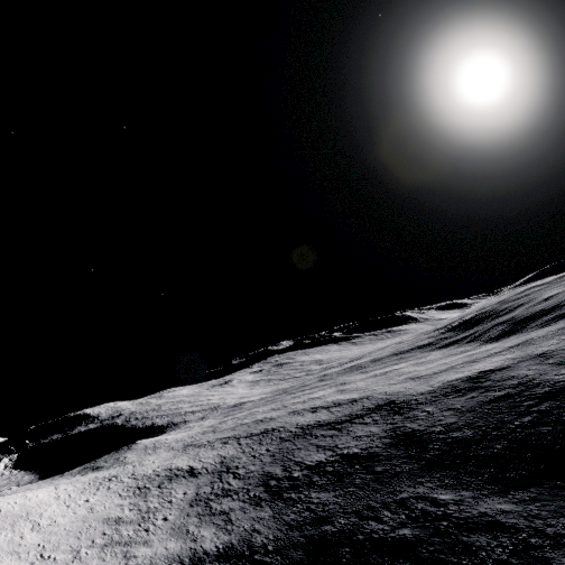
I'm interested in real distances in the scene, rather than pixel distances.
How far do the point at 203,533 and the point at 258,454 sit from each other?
79.7 ft

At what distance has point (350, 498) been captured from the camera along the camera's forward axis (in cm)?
4403

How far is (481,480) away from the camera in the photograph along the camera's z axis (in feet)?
126

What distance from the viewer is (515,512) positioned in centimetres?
3207

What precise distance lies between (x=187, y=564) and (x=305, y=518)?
1488cm

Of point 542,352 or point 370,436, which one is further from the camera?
point 542,352

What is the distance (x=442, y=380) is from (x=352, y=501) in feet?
147

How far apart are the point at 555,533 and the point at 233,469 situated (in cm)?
4958

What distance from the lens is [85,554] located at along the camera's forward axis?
42550 millimetres

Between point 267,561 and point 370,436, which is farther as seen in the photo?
point 370,436

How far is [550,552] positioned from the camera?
26.5 m

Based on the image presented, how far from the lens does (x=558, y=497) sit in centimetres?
3194

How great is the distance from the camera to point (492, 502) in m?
34.4

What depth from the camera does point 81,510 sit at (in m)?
55.1

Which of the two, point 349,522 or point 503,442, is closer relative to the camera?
point 349,522

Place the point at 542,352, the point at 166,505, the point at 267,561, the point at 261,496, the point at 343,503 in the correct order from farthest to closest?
the point at 542,352 → the point at 166,505 → the point at 261,496 → the point at 343,503 → the point at 267,561

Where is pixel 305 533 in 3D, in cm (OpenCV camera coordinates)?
(252, 2930, 4007)

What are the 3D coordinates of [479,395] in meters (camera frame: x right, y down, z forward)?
(31.93, 18.92, 60.46)

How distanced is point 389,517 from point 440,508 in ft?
17.2

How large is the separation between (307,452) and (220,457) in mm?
20840

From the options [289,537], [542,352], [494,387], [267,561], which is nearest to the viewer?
[267,561]

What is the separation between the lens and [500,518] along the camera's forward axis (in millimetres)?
32040

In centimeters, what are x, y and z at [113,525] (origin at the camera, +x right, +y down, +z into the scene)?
(-2557, 3683, 4986)
